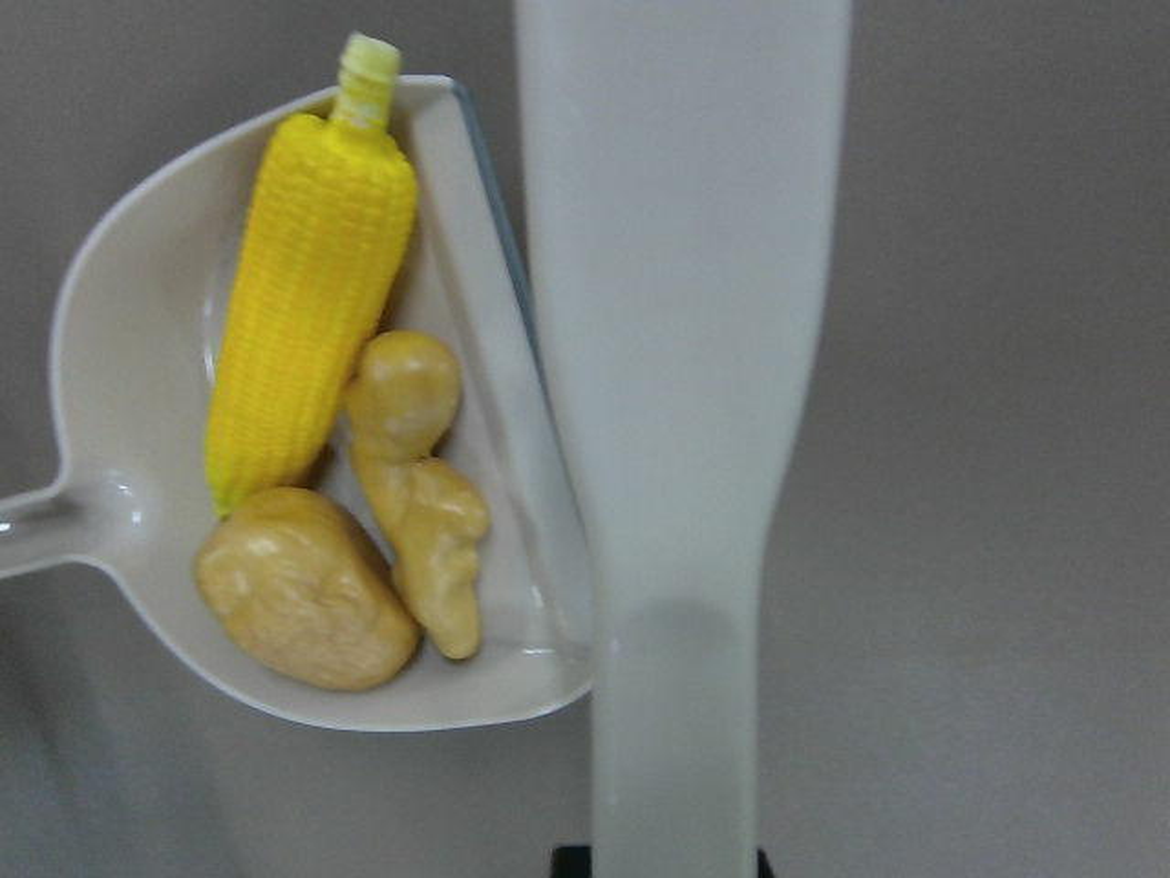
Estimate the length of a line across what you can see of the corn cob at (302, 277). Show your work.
True size ≈ 5.1 cm
Endpoints: (240, 264), (387, 296)
Size in pixels = √((387 - 240)² + (296 - 264)²) = 150 px
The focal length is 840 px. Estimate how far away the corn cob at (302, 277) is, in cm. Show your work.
Depth = focal length × true size / size in pixels = 840 × 5.1 / 150 = 28.6 cm
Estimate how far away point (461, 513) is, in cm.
32.5
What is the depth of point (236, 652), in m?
0.348
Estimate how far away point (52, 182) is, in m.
0.368
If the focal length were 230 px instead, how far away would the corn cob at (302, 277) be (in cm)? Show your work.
Depth = focal length × true size / size in pixels = 230 × 5.1 / 150 = 7.8 cm
